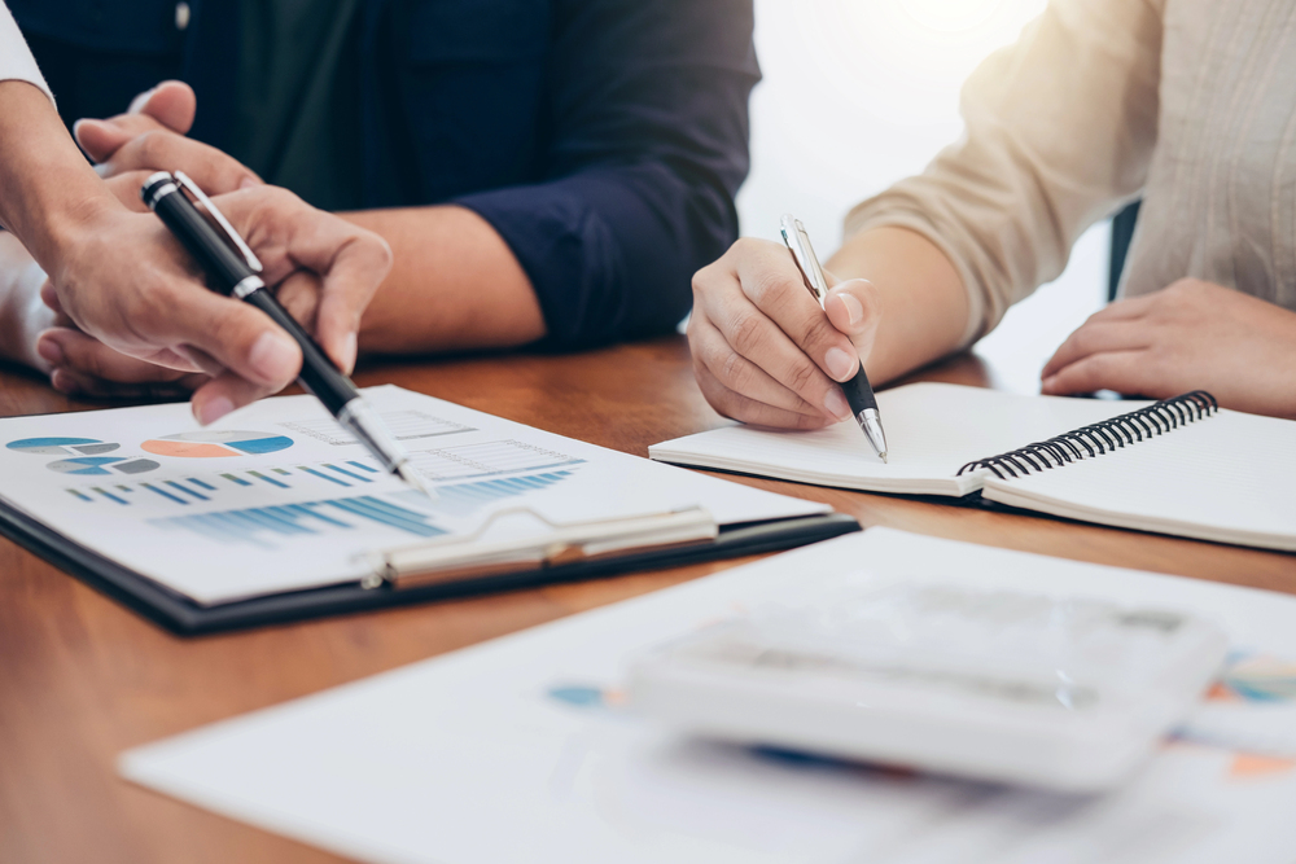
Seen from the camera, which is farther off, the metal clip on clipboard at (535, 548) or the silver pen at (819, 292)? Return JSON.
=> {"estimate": "silver pen"}
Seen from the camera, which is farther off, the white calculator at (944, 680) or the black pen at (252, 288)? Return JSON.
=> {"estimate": "black pen"}
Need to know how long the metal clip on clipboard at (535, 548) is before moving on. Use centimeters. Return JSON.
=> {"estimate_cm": 11.4}
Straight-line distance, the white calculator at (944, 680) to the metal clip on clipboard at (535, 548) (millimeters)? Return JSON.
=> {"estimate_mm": 160}
